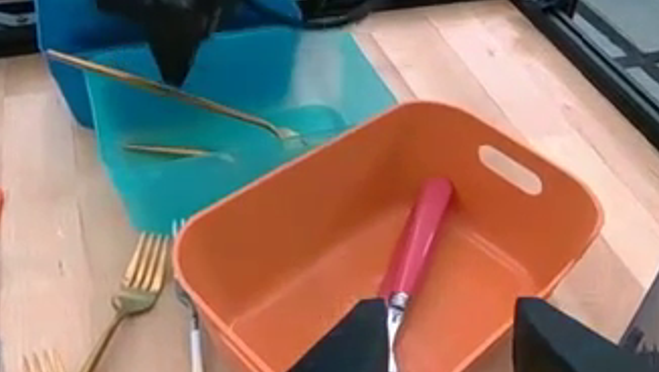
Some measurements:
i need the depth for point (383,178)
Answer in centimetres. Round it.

roughly 43 centimetres

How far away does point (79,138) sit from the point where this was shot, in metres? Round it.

roughly 0.50 metres

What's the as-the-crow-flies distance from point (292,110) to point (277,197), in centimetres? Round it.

roughly 19 centimetres

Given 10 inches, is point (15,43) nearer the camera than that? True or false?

false

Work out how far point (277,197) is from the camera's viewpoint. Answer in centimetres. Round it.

roughly 36 centimetres

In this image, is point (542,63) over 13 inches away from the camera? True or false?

true

